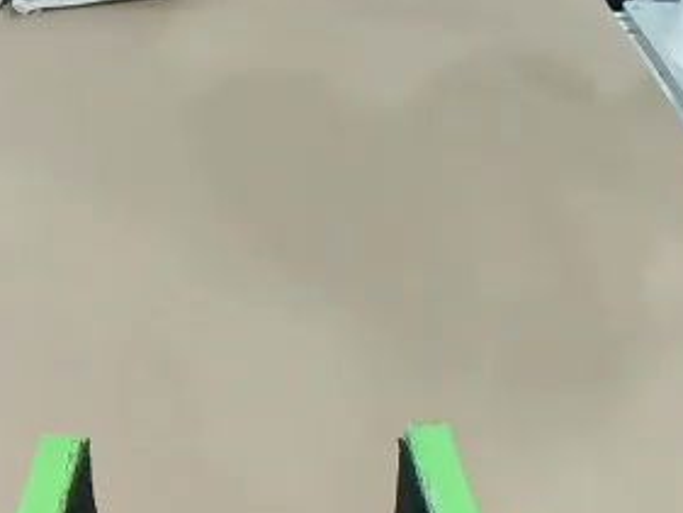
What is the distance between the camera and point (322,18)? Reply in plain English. About 27.2 inches.
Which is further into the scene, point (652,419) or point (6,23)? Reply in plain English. Farther: point (6,23)
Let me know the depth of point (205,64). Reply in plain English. About 25.1 inches.
